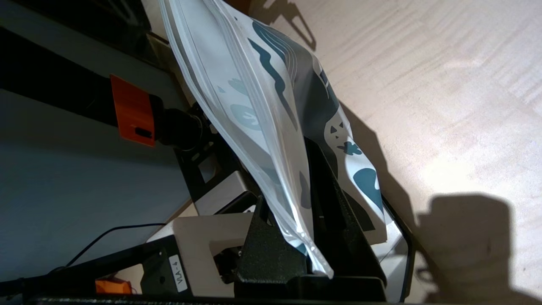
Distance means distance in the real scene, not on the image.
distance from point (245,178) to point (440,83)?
41.2 centimetres.

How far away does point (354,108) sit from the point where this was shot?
28.3 centimetres.

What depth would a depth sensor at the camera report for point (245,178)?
57.7 centimetres.

